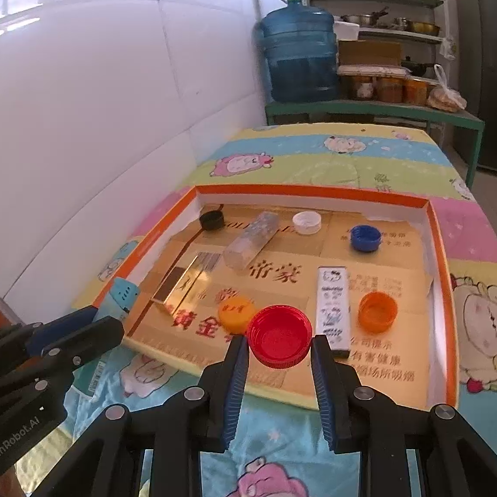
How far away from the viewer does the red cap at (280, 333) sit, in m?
0.129 m
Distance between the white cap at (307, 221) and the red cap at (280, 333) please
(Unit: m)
0.177 m
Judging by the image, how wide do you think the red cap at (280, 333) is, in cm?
3.1 cm
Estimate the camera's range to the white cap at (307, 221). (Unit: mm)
282 mm
